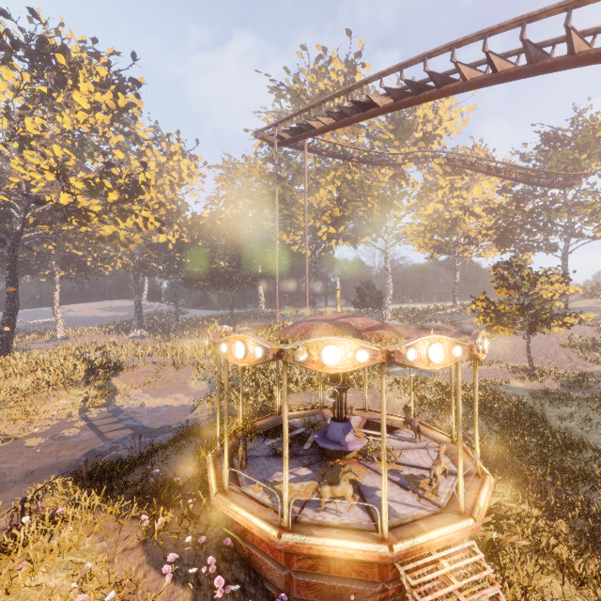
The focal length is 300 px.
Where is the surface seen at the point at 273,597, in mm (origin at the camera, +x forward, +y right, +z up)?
(6277, -559, -6209)

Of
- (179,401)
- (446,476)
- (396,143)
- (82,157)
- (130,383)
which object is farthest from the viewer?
(82,157)

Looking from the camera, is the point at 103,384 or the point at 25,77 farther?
the point at 25,77

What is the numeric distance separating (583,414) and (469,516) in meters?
11.0

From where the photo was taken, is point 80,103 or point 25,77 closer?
point 25,77

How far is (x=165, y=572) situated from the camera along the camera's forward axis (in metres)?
6.16

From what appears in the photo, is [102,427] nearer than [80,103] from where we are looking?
Yes

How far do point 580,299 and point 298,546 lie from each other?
4737 cm

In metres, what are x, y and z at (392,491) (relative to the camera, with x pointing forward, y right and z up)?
(7.33, 2.26, -4.66)

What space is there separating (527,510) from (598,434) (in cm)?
575

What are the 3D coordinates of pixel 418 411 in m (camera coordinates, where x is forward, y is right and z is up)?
(14.58, 5.72, -5.40)

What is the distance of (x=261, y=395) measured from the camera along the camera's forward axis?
1734 centimetres

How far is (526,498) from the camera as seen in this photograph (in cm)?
963

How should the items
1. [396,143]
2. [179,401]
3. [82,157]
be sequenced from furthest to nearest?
1. [82,157]
2. [396,143]
3. [179,401]

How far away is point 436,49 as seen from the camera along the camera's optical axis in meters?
9.32

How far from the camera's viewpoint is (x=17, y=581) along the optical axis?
577 cm

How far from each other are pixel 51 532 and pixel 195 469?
3.87m

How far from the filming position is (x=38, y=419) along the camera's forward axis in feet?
56.4

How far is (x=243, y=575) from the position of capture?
6.57m

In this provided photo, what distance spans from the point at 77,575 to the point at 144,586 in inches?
52.2

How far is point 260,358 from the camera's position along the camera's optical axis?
6.04m

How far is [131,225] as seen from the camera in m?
30.1

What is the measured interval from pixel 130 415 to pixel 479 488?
58.6ft
